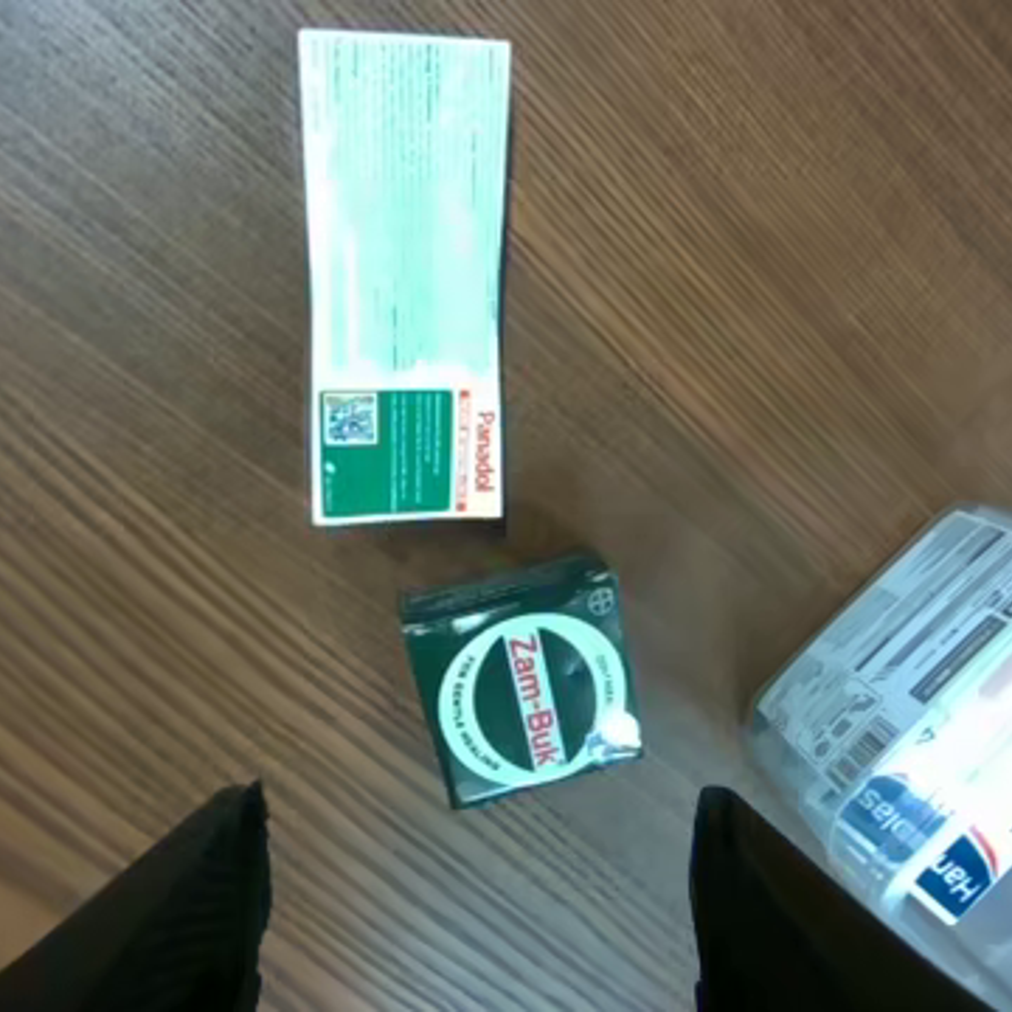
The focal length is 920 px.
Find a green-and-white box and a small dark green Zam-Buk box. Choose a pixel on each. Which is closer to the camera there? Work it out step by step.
Green-and-white box: at (406, 94), depth ≈ 21.7 cm
Small dark green Zam-Buk box: at (518, 656), depth ≈ 25.8 cm
Depths: 21.7 < 25.8
Answer: green-and-white box
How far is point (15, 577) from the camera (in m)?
0.257
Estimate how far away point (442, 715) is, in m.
0.261
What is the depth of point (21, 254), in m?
0.238
